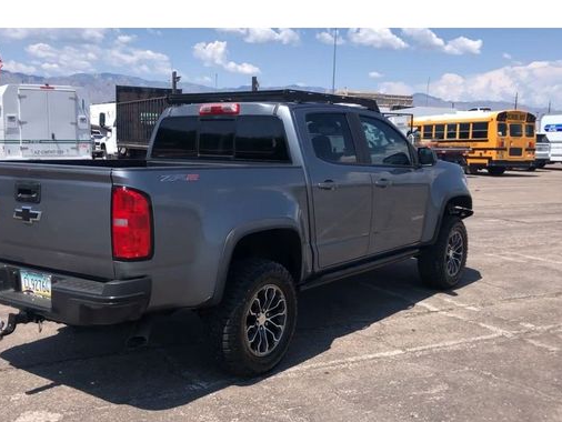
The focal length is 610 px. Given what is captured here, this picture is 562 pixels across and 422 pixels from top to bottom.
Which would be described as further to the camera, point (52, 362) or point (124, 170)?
point (52, 362)

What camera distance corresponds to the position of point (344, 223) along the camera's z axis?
5091 mm

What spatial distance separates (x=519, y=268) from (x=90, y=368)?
235 inches

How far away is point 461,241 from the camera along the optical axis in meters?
7.03

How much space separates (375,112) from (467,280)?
8.75ft

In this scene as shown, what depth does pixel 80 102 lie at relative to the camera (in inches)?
754

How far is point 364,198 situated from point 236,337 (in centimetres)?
190

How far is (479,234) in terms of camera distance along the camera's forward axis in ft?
36.5

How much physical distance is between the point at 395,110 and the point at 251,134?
34.6 m

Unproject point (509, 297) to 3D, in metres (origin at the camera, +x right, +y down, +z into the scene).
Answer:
(2.46, 0.93, 6.67)

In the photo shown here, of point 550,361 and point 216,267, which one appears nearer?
point 216,267

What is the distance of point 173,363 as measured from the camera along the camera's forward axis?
4.48 metres

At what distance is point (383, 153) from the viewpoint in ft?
19.0

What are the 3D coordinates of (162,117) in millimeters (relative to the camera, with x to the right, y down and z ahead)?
(-1145, -908, 5868)

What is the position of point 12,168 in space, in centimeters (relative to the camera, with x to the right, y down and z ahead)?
(-173, -28, 387)

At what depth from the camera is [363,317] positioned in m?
5.80

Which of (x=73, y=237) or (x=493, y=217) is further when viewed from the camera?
(x=493, y=217)

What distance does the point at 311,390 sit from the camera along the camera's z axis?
406 cm

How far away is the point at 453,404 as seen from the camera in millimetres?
3911

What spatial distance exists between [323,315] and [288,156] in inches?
70.6

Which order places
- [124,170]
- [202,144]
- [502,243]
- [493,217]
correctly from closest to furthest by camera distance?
[124,170]
[202,144]
[502,243]
[493,217]

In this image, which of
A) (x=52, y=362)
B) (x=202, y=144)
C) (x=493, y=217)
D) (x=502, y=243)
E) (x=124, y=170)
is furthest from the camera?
(x=493, y=217)

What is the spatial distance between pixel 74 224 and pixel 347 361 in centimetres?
229
